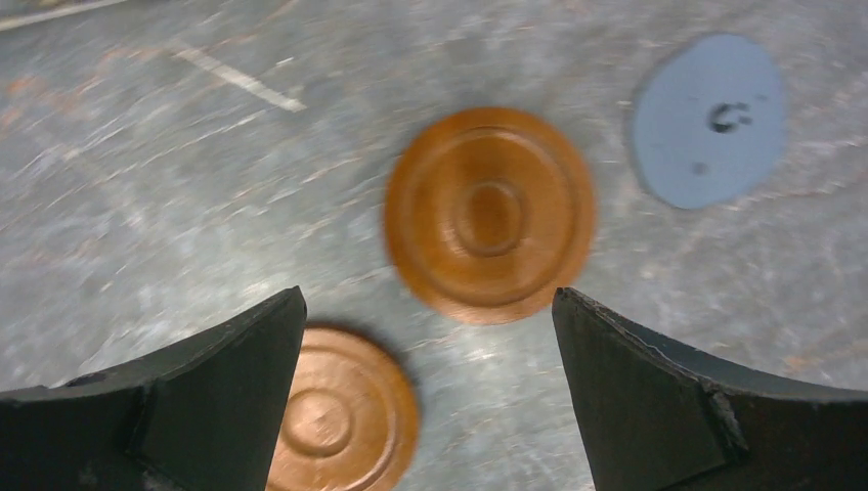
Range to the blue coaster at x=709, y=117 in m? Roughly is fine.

0.23 m

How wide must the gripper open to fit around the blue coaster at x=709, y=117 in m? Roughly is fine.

0.08 m

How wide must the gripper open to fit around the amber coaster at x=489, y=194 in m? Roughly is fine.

0.11 m

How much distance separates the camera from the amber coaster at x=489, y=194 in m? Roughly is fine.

0.22 m

